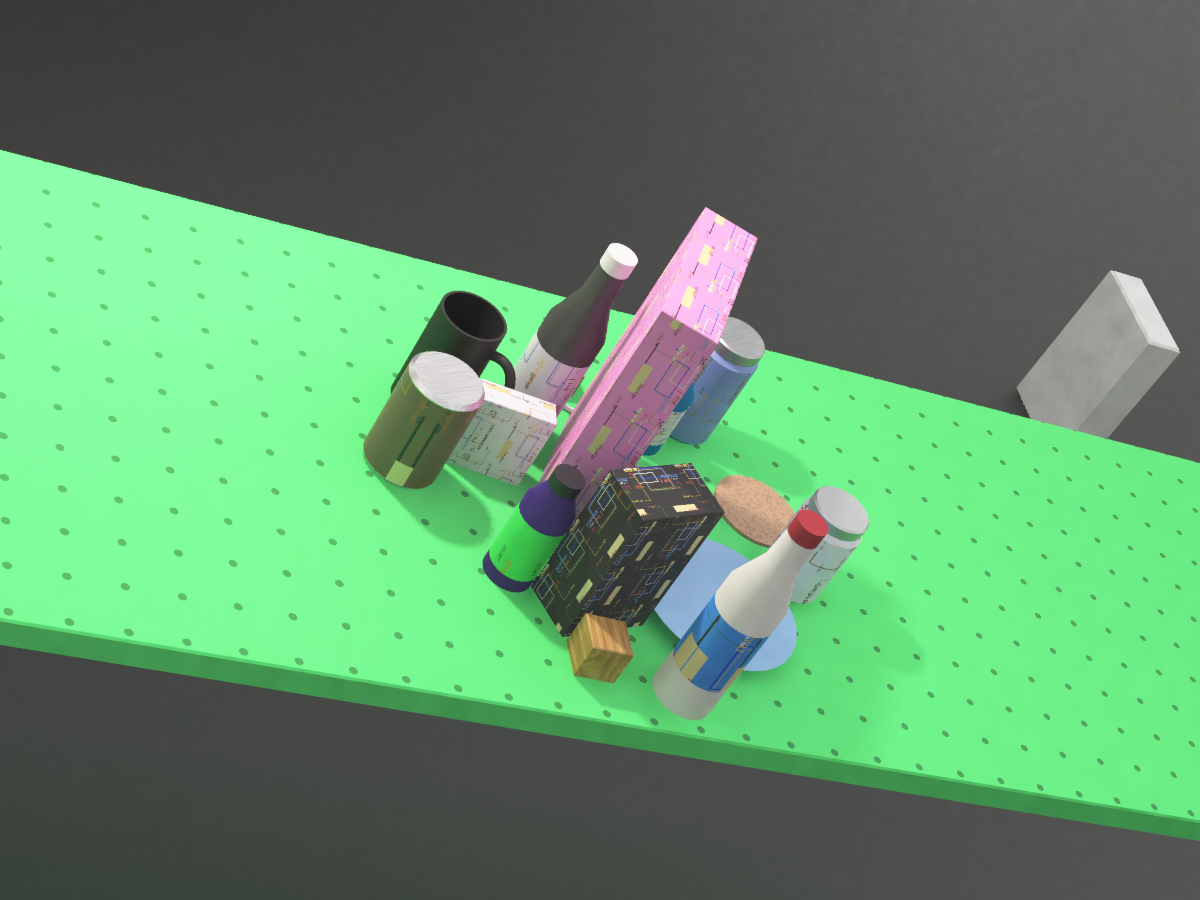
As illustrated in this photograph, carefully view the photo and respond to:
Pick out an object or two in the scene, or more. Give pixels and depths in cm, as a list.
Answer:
- block (599, 648): 202.5 cm
- box (656, 355): 201.3 cm

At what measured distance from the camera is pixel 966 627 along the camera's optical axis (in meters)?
2.380

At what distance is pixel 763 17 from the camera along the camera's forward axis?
4612 millimetres

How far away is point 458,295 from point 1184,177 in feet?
10.563

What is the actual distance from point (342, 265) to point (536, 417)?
30.1 centimetres

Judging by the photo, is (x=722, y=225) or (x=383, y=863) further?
(x=383, y=863)

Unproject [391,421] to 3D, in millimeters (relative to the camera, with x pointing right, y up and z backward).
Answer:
(-185, 25, -2081)

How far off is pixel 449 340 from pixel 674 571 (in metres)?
0.295

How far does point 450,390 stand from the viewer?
2.063 meters

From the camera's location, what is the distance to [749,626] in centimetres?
200.2

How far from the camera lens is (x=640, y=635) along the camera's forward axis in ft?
6.980

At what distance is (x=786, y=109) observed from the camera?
14.365 ft

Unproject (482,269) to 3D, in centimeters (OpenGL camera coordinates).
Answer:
(-17.7, 27.2, -352.9)

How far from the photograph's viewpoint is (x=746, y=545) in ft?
7.549

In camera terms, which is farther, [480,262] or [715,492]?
[480,262]

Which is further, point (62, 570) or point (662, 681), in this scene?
point (662, 681)

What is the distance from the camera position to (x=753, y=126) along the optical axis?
168.04 inches

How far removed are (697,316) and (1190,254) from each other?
118.14 inches
